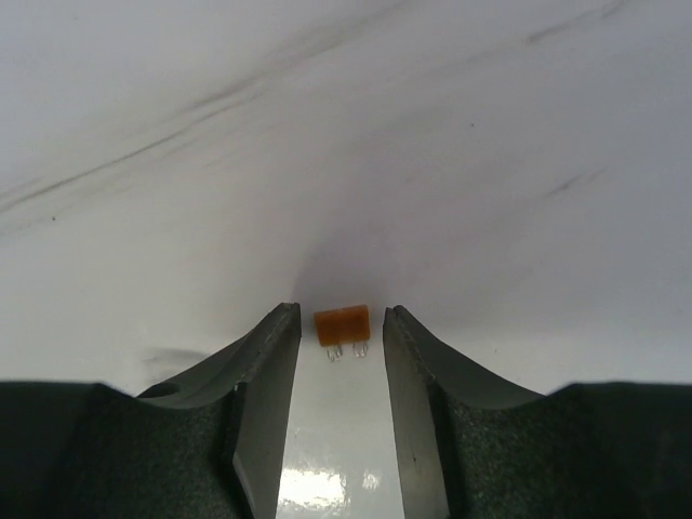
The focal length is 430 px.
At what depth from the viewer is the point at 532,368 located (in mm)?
160

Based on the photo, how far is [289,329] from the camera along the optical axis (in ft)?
0.412

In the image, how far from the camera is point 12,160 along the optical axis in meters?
0.134

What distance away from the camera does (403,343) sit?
107 millimetres

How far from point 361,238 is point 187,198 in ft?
0.196

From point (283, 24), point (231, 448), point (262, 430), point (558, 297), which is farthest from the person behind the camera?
point (558, 297)

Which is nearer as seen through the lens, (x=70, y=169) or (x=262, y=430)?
(x=262, y=430)

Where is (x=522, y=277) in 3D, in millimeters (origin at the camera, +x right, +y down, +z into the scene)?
(63, 5, 154)

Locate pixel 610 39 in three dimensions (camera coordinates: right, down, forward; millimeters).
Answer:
(89, -76, 142)

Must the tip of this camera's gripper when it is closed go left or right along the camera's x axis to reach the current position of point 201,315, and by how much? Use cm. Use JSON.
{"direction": "left", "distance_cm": 4.5}

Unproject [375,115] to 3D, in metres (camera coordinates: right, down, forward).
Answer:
(0.009, -0.049, 0.141)

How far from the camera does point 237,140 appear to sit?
139mm

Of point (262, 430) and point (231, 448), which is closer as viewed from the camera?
point (231, 448)

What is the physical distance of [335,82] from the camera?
13.8 cm

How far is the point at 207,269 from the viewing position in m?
0.145

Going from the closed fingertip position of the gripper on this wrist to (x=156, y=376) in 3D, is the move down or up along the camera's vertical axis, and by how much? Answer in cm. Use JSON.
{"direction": "down", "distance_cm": 2.2}

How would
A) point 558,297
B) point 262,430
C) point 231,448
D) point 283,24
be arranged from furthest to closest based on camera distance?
point 558,297 → point 283,24 → point 262,430 → point 231,448

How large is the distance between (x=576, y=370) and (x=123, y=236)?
0.171 meters

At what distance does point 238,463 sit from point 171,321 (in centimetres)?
9.3

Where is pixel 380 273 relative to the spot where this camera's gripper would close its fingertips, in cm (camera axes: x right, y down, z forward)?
(1.6, -1.4, 0.0)

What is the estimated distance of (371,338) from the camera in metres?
0.153

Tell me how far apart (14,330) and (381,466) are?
0.139m

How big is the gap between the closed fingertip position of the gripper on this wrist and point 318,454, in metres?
0.055

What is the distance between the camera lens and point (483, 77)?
0.141 metres

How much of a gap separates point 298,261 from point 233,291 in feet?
0.082

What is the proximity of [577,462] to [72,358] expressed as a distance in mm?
160

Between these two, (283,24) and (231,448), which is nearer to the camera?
(231,448)
